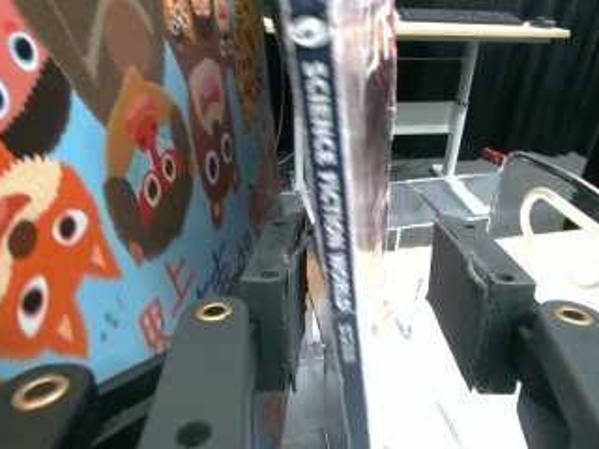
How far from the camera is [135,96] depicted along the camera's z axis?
0.091 m

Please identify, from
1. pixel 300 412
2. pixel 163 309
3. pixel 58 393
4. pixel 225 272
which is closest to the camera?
pixel 58 393

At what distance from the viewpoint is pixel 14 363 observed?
2.14 inches

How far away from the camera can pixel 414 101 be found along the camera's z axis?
5.852 ft

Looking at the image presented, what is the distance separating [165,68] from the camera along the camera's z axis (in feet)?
0.343

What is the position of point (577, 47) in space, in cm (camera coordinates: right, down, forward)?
(140.0, -89.2, 192.2)

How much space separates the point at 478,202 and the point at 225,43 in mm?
231

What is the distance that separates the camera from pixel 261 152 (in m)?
0.208

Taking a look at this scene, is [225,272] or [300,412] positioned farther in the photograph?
[300,412]

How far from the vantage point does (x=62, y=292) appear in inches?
2.70

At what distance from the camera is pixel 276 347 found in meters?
0.073

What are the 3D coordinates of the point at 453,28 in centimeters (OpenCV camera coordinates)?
(51.3, -64.9, 130.0)

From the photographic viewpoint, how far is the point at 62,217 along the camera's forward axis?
0.069 m

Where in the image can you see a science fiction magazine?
[332,225]

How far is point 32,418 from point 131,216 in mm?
50

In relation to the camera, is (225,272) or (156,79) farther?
(225,272)

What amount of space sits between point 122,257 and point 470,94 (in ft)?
7.047

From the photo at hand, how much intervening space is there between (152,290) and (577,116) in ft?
8.771
